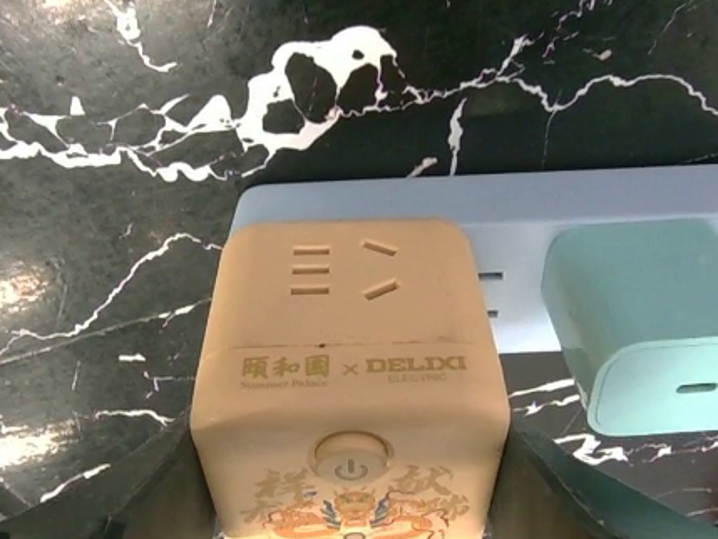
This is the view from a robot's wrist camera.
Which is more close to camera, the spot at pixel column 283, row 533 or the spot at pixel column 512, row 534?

The closer one is the spot at pixel column 512, row 534.

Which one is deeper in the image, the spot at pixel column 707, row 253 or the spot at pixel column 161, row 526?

It's the spot at pixel column 707, row 253.

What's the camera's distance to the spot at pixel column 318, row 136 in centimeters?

Estimated at 17.0 cm.

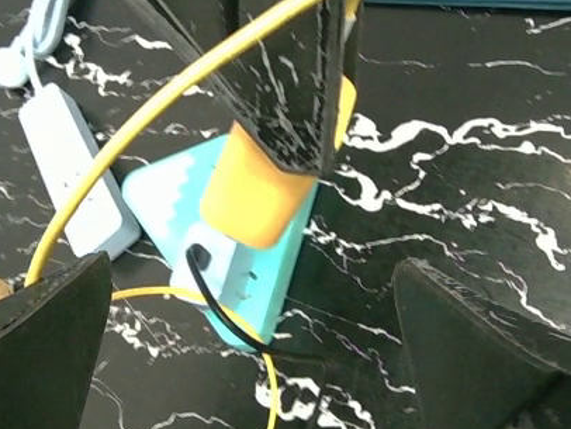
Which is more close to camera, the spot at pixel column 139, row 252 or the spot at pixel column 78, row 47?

The closer one is the spot at pixel column 139, row 252.

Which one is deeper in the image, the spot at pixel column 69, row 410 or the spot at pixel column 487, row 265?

It's the spot at pixel column 487, row 265.

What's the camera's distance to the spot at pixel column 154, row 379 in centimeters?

Estimated at 34.9 cm.

